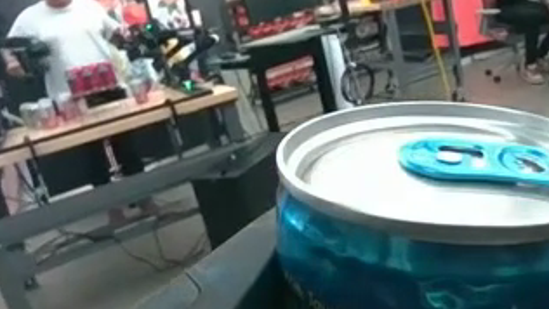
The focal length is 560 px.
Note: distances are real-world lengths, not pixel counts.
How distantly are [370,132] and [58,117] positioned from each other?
124.91 inches

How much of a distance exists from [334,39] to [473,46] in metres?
2.28

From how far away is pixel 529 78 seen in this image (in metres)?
4.70

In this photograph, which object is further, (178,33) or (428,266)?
(178,33)

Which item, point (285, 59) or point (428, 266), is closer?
point (428, 266)

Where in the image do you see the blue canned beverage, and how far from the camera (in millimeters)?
(449, 254), 64 millimeters

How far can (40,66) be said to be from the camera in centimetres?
329.3

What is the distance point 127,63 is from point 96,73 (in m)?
0.40

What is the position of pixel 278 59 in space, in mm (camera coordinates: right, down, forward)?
(39, -585, 3510)

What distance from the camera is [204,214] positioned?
2561 millimetres

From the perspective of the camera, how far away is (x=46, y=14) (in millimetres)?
3407

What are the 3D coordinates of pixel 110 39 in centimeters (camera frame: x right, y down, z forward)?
(-93.6, -68.2, 350.5)

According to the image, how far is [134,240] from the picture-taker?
332.1 cm

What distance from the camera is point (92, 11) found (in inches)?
137.81

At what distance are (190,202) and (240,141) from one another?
0.46 meters

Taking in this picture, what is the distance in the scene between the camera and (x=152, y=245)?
3.31 metres

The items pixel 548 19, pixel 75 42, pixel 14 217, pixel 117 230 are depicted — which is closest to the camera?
pixel 14 217

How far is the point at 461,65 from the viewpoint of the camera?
17.782 feet
